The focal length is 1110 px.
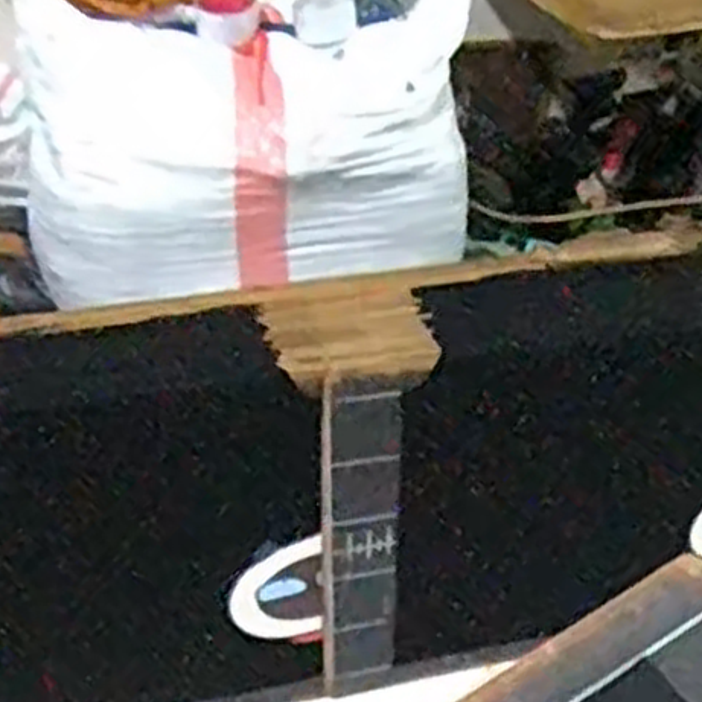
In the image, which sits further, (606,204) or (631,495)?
(606,204)

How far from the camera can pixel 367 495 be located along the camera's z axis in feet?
4.934

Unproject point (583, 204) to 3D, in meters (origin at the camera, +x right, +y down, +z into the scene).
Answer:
(0.421, -0.264, 2.022)

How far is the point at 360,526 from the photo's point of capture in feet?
5.026

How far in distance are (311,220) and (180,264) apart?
180 millimetres

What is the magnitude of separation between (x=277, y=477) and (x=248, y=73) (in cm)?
53.6

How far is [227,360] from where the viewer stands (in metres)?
1.492

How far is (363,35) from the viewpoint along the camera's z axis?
1.474 m

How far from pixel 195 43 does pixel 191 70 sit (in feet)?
0.114

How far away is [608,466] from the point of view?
1683mm

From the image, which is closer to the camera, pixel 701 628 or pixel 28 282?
pixel 701 628

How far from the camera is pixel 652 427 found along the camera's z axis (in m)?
1.658

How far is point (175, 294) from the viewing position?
146.4cm

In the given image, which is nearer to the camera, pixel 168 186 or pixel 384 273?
pixel 168 186

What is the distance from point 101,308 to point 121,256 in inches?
2.96

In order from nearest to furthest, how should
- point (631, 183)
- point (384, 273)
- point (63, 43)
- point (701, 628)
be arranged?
point (701, 628)
point (63, 43)
point (384, 273)
point (631, 183)

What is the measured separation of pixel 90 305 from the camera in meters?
1.473

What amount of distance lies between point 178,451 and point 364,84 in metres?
0.554

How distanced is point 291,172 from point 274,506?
45.4 centimetres

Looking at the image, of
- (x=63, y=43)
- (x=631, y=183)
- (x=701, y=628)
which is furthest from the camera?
(x=631, y=183)

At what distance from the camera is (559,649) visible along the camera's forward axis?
81.7 centimetres

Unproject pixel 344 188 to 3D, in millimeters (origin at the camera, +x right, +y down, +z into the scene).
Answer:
(-8, -211, 1446)

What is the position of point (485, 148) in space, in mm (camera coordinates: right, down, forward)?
(247, -374, 2068)
